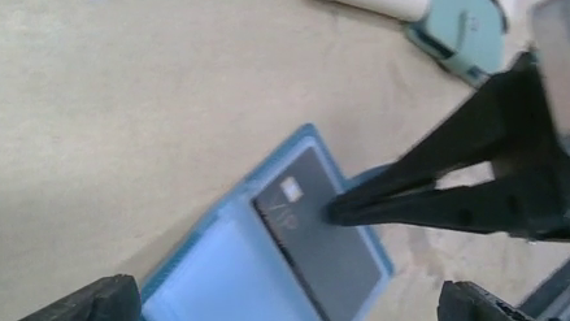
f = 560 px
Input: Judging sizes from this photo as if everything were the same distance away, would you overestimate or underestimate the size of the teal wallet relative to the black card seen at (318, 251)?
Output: underestimate
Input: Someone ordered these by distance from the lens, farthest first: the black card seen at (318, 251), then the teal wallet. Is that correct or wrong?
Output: wrong
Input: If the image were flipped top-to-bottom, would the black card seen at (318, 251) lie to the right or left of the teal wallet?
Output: left
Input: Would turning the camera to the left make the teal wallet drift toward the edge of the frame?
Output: yes
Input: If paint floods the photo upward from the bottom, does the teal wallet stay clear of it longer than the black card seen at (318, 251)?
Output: yes
